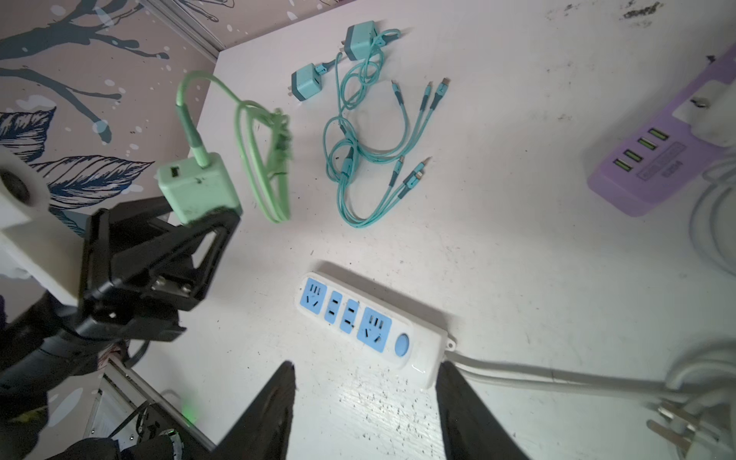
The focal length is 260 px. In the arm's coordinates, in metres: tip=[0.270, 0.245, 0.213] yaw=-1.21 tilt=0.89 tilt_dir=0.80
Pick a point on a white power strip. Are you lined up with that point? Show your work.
White power strip: at (389, 332)
Spot straight below the gripper: (455, 334)
Offset right in the picture ≈ -0.061 m
Offset up in the picture ≈ 0.002 m
Picture right, in the arm's axes = (cos(yaw), sin(yaw)) = (cos(-1.21), sin(-1.21)) = (0.353, -0.936)
Picture up, in the arm's axes = (-sin(yaw), cos(yaw)) = (0.936, 0.353)
Move = offset right · picture right + offset up · picture up = -0.061 · (0.353, -0.936) + 0.002 · (0.936, 0.353) = (-0.020, 0.058) m
Goal = tip + move = (0.270, 0.245) + (-0.020, 0.058) = (0.250, 0.303) m
Length of the move = √((-0.020)² + 0.058²) = 0.061 m
Lined up (within 0.02 m)? 0.061 ≥ 0.02, so no
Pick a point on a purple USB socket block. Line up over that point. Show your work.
Purple USB socket block: at (640, 174)
Spot straight below the gripper: (455, 334)
Offset right in the picture ≈ 0.158 m
Offset up in the picture ≈ 0.116 m
Picture right, in the arm's axes = (cos(yaw), sin(yaw)) = (cos(-1.21), sin(-1.21)) = (0.353, -0.936)
Picture up, in the arm's axes = (-sin(yaw), cos(yaw)) = (0.936, 0.353)
Move = offset right · picture right + offset up · picture up = 0.158 · (0.353, -0.936) + 0.116 · (0.936, 0.353) = (0.164, -0.107) m
Goal = tip + move = (0.270, 0.245) + (0.164, -0.107) = (0.434, 0.138) m
Length of the move = √(0.164² + (-0.107)²) = 0.196 m
Lined up to begin with (within 0.02 m)? 0.196 ≥ 0.02, so no
